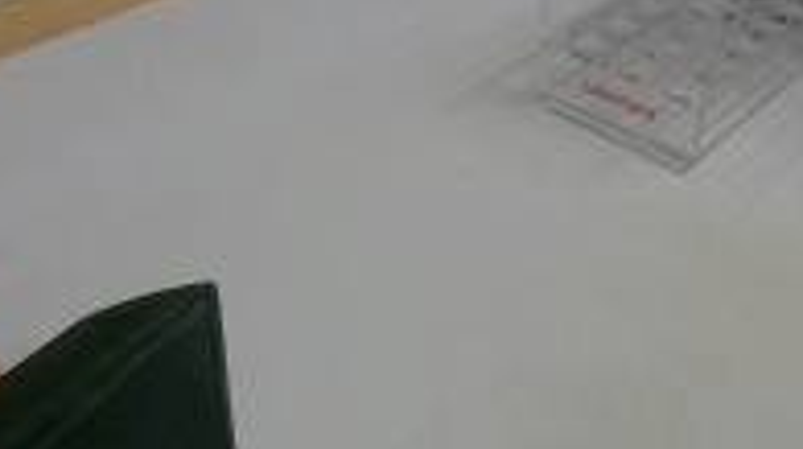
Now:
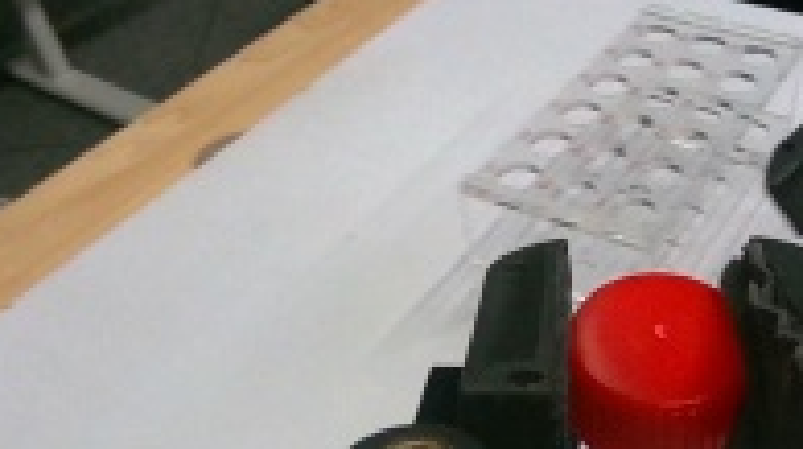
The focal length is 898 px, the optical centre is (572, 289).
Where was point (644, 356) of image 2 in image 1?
moved
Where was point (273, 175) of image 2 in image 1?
out of view
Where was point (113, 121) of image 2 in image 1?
hidden
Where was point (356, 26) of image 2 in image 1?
out of view
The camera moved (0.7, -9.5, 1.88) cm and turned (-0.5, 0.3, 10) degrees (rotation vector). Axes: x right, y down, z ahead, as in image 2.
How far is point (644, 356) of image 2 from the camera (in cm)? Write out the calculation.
Match in image 1: it moved, so can't triangulate
Depth by eye ≈ 9.0 cm
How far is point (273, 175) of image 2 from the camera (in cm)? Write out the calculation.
Match in image 1: out of view, so can't triangulate
Depth by eye ≈ 46.1 cm
